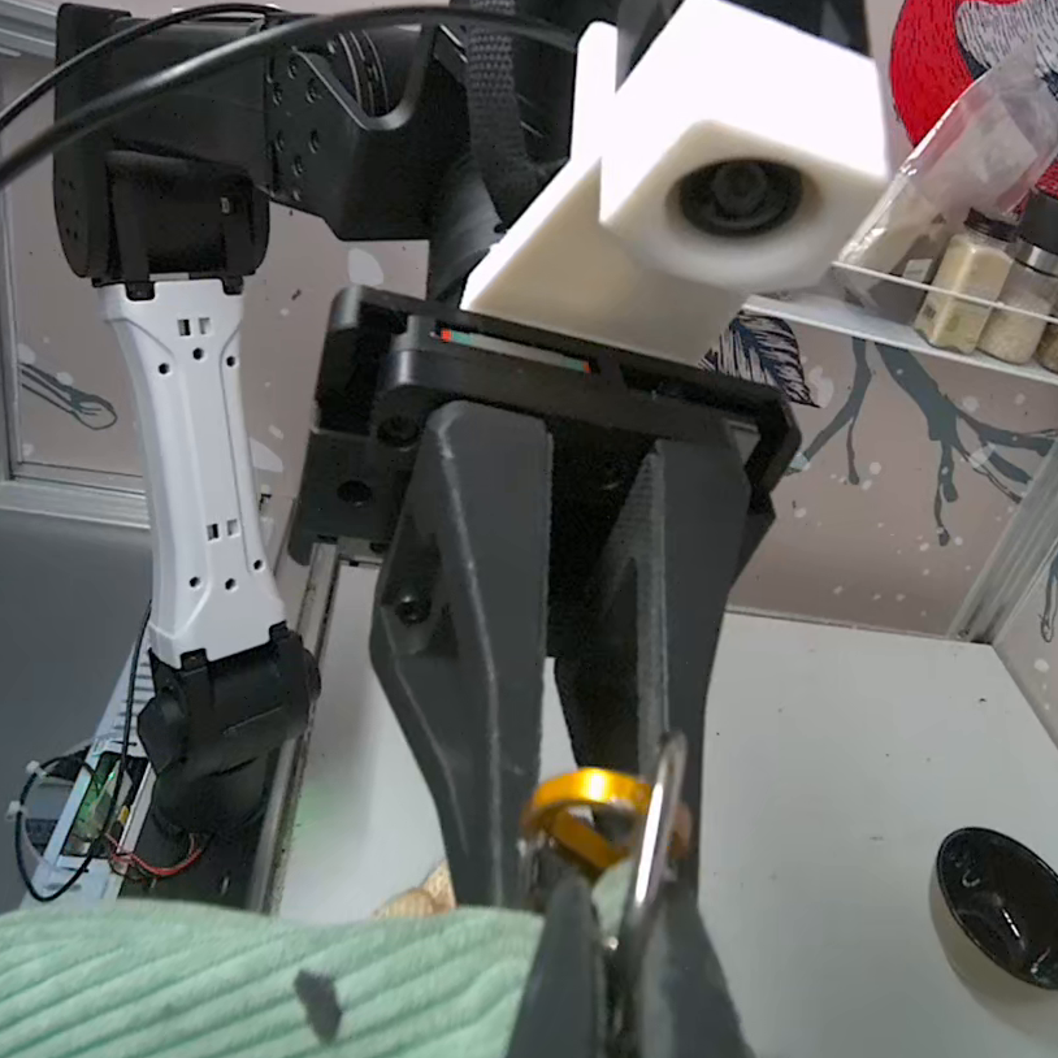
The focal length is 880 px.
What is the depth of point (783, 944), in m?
0.62
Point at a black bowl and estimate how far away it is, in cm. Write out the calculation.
Pixel: (1000, 892)
Endpoints: (974, 948), (1051, 871)
Apparent size = √((1051 − 974)² + (948 − 871)²) = 109 px
Real size ≈ 8.0 cm
Distance from the camera = focal length × real size / apparent size = 880 × 8.0 / 109 = 64.6 cm
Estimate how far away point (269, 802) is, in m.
0.60
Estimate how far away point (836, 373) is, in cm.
87.0
